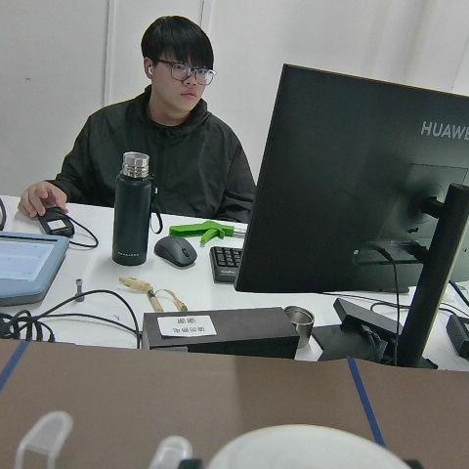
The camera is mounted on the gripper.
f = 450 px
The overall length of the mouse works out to 3.5 inches.
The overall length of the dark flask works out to 9.0 inches.
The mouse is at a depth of 38.3 inches.
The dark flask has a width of 2.7 inches.
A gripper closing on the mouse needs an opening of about 2.3 inches.
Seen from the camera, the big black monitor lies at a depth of 23.7 inches.
